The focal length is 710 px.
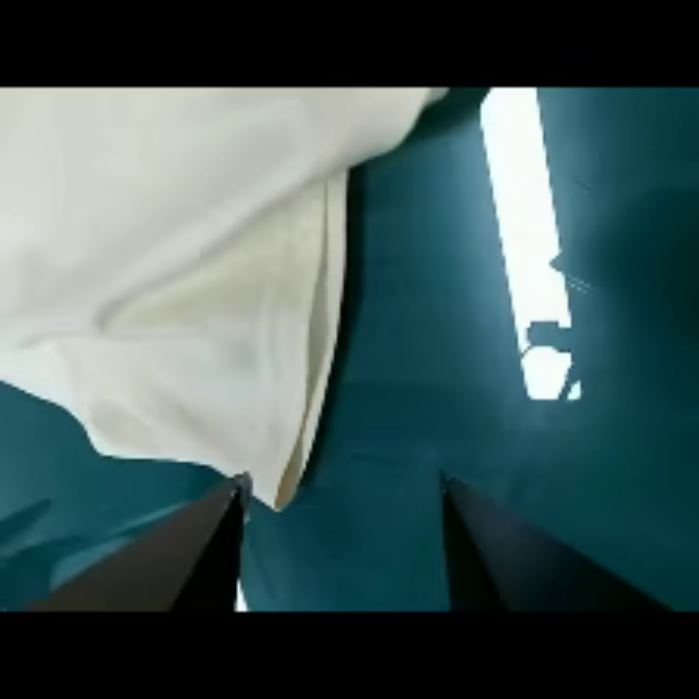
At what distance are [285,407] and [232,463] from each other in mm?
44

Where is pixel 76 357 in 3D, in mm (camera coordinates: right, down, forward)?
(-107, -15, 336)

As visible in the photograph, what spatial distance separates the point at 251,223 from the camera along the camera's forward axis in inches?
9.86

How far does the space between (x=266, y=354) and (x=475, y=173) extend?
102 millimetres

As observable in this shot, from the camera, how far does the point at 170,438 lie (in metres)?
0.320

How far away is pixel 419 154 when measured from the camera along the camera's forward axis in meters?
0.219

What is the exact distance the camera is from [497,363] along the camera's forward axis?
0.229 meters

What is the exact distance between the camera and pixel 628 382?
0.208m

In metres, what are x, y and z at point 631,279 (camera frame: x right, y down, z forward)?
(0.090, -0.030, 0.198)

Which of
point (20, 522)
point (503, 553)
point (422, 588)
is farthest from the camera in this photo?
point (20, 522)

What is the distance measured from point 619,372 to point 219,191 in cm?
14.4

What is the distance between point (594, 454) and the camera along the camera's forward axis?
0.727ft

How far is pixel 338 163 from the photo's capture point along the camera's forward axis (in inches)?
8.81

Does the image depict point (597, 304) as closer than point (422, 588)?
Yes

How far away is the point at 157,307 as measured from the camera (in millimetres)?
289

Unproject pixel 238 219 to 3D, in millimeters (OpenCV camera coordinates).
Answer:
(-23, -59, 251)

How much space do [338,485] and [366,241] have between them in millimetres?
100

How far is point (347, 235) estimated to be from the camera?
244mm

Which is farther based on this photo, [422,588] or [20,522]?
[20,522]

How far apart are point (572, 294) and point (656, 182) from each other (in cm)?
3.7

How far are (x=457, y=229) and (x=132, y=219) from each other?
0.130 m

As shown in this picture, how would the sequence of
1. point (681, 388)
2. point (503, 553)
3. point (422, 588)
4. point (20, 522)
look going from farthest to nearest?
point (20, 522) > point (422, 588) > point (681, 388) > point (503, 553)
